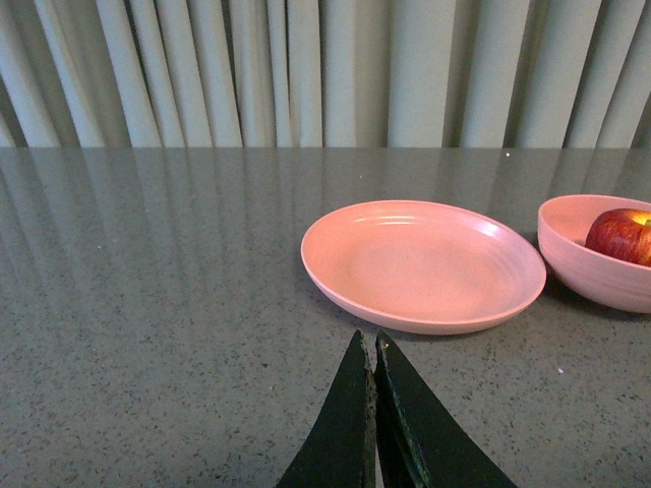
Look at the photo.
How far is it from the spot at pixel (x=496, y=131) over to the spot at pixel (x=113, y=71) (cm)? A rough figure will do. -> 65 cm
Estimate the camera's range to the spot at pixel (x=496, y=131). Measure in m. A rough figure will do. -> 0.70 m
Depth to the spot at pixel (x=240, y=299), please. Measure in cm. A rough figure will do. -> 32 cm
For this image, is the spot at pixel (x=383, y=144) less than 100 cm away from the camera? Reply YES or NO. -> YES
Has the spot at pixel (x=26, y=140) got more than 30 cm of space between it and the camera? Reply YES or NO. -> YES
